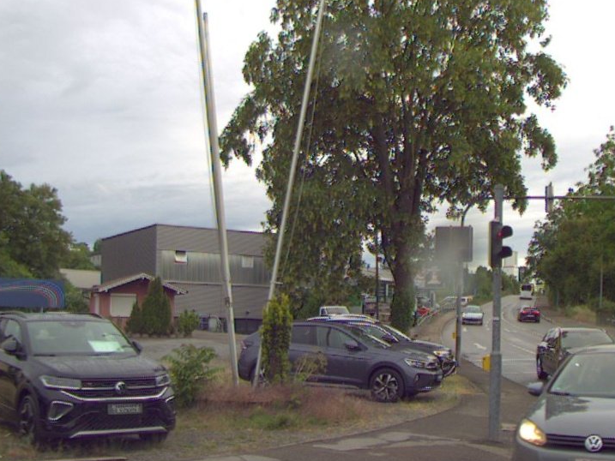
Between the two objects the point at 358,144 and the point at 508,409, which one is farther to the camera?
the point at 358,144

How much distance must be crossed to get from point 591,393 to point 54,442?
5706 millimetres

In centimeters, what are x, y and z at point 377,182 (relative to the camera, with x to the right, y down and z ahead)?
(224, -148, 2790)

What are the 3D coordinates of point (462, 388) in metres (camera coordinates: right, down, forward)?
(3.14, 3.11, 17.13)

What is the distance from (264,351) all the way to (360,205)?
45.2ft

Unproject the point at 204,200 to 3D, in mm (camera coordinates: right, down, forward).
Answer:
(-1876, -502, 15356)

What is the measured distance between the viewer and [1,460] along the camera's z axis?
8314mm

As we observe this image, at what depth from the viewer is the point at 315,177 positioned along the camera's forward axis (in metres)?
27.3

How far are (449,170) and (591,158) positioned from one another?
45.5m

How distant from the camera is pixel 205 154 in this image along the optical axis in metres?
13.6

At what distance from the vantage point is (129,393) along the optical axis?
30.9ft

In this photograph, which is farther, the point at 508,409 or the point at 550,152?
the point at 550,152

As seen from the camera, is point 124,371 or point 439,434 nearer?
point 124,371

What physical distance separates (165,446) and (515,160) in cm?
2181

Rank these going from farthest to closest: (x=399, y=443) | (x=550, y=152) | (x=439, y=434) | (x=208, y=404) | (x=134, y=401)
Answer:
(x=550, y=152) > (x=208, y=404) > (x=439, y=434) > (x=399, y=443) > (x=134, y=401)

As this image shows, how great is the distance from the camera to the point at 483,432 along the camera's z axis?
11.6 meters

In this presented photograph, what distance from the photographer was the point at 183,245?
6781cm

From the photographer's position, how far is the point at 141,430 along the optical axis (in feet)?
32.7

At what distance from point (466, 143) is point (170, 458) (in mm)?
19926

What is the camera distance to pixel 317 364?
16609mm

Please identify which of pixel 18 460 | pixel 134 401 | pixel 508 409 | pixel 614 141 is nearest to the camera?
pixel 18 460

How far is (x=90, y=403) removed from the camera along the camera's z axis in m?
9.17

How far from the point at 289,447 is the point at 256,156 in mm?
18989
